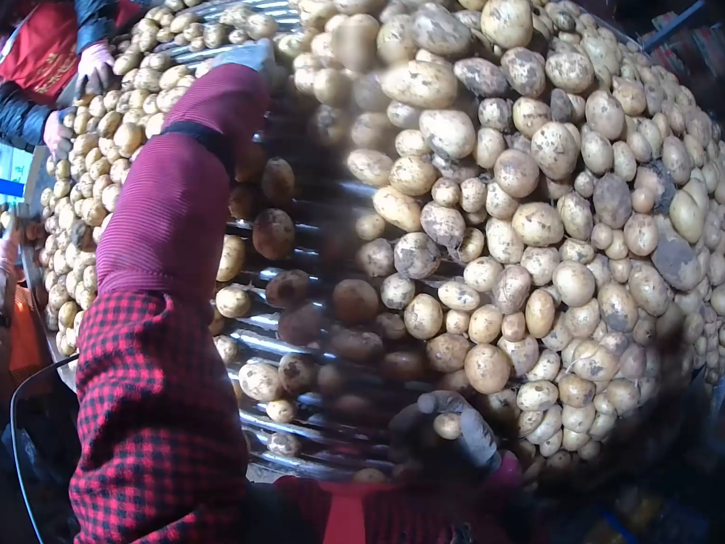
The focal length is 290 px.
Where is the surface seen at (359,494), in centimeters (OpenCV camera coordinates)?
(-0.2, 19.3, 19.6)

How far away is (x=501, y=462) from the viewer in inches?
10.06

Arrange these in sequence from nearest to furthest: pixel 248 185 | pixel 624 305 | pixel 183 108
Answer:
1. pixel 183 108
2. pixel 624 305
3. pixel 248 185

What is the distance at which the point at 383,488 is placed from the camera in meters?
0.213

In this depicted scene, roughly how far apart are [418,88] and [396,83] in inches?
0.96

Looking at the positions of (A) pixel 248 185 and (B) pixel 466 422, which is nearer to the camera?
(B) pixel 466 422

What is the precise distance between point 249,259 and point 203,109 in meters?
0.201

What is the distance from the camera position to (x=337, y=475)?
1.155ft

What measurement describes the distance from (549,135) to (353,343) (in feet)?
0.953

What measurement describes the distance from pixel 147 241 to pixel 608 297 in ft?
1.367

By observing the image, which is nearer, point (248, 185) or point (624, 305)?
point (624, 305)

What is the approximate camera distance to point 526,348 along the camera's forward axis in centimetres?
28.8

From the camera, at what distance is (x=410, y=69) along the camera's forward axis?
222 millimetres

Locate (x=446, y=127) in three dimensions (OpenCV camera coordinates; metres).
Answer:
(0.080, -0.137, 0.242)

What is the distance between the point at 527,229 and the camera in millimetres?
258

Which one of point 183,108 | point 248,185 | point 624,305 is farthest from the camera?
point 248,185

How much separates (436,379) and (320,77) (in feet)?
1.218

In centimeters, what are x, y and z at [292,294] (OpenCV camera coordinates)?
(-7.6, 2.5, 30.6)

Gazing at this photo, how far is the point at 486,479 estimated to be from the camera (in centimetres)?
24.7

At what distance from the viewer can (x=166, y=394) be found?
9.7 cm

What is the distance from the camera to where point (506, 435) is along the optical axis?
0.971 feet

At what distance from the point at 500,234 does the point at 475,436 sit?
0.695 feet
